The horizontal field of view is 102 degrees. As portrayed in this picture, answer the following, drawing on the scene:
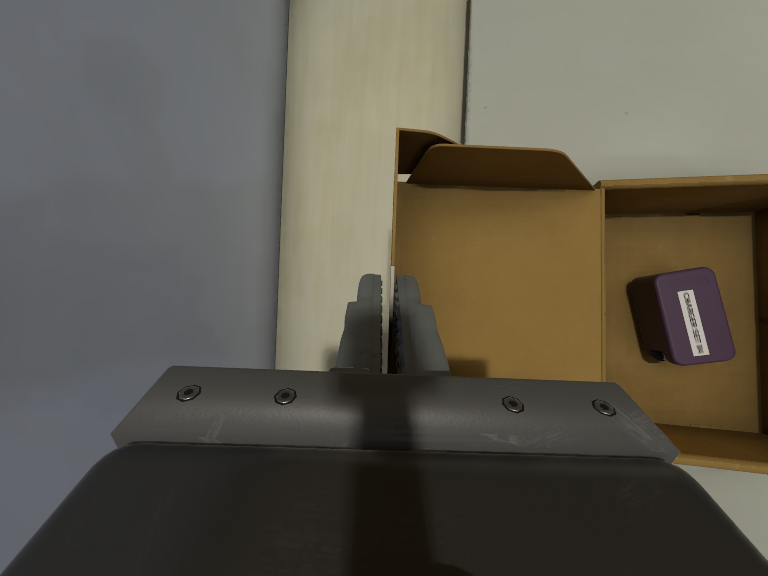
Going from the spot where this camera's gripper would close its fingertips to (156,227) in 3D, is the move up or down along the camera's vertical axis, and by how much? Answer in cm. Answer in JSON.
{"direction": "up", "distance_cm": 4.0}

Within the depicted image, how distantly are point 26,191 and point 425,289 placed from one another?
0.635 ft

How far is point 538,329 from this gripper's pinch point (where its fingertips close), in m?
0.100

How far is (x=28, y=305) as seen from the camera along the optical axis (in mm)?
136

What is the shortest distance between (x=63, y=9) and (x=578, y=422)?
26.3 centimetres

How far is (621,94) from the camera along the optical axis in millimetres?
256

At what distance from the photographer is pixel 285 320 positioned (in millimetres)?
330

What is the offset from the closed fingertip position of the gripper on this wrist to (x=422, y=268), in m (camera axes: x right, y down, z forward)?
(0.022, -0.014, 0.031)

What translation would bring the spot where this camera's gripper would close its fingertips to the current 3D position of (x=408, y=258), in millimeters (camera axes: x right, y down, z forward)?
(13, -20, 31)

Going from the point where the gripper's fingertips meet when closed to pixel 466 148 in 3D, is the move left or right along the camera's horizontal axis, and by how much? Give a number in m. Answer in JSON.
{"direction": "right", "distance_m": 0.038}

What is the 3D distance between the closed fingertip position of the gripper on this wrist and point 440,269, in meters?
0.047

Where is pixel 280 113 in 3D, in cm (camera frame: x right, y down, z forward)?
(-11.2, -18.9, 34.0)

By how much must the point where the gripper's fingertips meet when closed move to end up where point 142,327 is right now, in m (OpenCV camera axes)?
(-0.146, 0.022, 0.023)

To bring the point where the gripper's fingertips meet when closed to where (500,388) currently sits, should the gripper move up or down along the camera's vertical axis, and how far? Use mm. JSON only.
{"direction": "down", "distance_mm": 22}

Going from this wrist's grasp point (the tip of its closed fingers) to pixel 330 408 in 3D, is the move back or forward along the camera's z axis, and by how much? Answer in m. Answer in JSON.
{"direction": "back", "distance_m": 0.097}

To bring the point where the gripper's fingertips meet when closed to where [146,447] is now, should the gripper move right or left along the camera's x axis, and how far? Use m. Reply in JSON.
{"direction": "left", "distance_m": 0.045}

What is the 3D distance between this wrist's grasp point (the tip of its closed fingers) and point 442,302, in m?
0.046

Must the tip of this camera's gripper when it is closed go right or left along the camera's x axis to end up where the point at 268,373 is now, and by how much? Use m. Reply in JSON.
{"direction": "left", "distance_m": 0.029}

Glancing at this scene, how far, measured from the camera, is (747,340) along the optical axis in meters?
0.227
